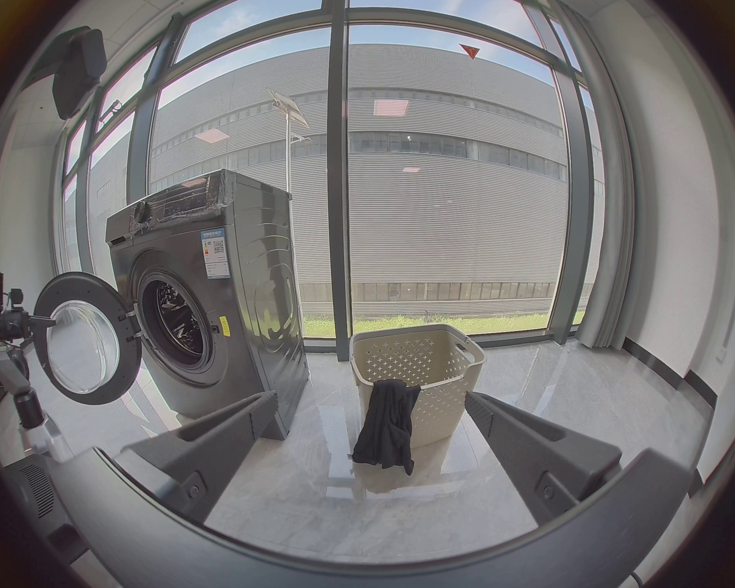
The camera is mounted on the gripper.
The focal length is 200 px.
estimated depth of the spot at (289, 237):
28 in
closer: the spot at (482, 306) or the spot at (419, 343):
The spot at (419, 343)
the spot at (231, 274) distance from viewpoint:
16 in
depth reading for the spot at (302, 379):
33 in
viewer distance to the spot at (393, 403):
17 in
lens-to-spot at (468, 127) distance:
31 in
